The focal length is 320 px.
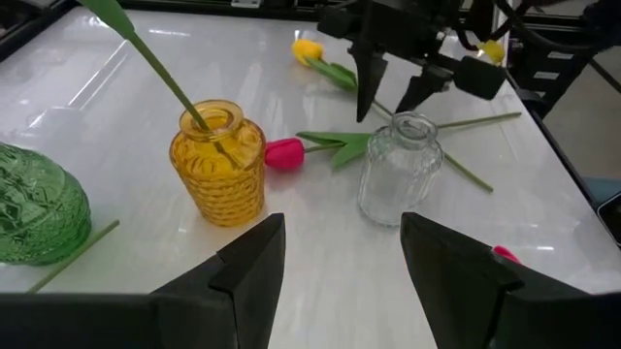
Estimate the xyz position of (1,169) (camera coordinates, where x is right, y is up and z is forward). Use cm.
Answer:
(-20.1, 0.5, 20.1)

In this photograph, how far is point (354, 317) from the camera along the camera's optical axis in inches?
9.36

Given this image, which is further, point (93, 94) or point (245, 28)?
point (245, 28)

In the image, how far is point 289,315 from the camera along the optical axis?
0.237 metres

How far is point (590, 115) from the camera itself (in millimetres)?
1823

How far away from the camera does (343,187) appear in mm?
319

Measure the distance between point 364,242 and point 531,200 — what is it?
0.603 ft

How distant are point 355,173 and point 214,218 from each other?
0.488ft

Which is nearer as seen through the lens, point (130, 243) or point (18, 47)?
point (130, 243)

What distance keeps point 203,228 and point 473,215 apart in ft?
0.837

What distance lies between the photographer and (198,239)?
27.4cm

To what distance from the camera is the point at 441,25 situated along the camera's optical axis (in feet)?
0.919

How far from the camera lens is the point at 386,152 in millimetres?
238

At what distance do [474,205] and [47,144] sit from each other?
17.90 inches

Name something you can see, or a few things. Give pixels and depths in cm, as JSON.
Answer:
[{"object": "green vase", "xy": [29, 205], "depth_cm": 21.4}, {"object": "amber vase", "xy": [221, 160], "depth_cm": 22.7}]

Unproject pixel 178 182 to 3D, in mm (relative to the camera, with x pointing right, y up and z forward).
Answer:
(-135, -5, 314)

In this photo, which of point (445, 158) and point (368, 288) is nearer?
point (368, 288)

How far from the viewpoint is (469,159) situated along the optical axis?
0.352 metres
